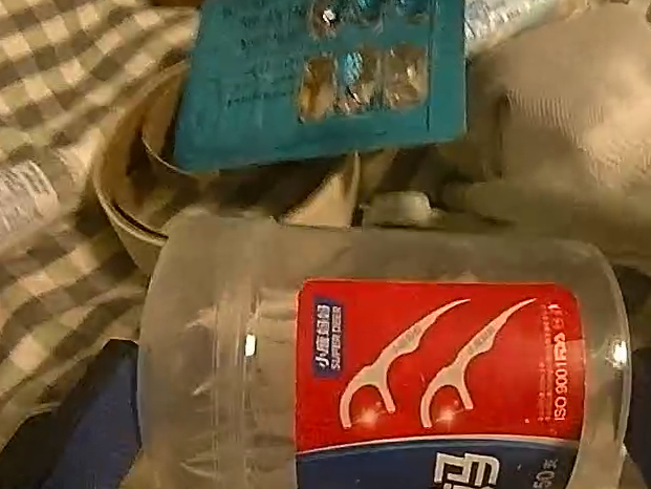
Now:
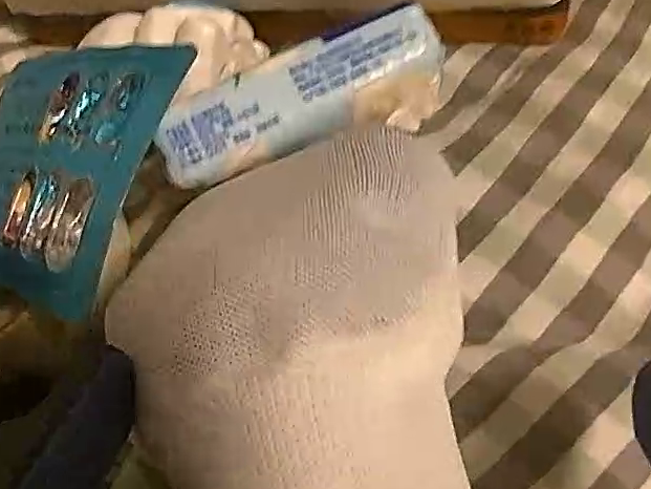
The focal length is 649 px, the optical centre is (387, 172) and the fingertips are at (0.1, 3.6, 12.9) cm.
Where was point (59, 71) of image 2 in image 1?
out of view
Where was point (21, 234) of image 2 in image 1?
[335, 101]
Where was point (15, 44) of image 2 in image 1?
[138, 6]
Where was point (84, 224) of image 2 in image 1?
[426, 71]
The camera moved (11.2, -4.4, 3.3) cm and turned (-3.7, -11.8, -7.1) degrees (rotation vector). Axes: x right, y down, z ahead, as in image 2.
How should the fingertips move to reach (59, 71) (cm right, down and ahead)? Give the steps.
Same point in image 1: out of view, so can't triangulate
Estimated depth ≈ 16.3 cm
Right of the camera ≈ -9.2 cm
Down from the camera ≈ -2.8 cm
Offset = (right, down, depth) − fingertips = (-9.2, -2.8, 16.3) − (0.1, 3.6, 12.9) = (-9.3, -6.4, 3.4) cm
Is that point where the fingertips would close? no
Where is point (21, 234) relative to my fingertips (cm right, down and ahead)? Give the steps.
Same point in image 1: (335, 101)
Lens distortion: too large to triangulate
Estimated depth ≈ 13.9 cm
Right of the camera ≈ -8.9 cm
Down from the camera ≈ 1.5 cm
Offset = (right, down, depth) − fingertips = (-8.9, 1.5, 13.9) − (0.1, 3.6, 12.9) = (-9.0, -2.1, 1.0) cm
Is that point where the fingertips would close? no
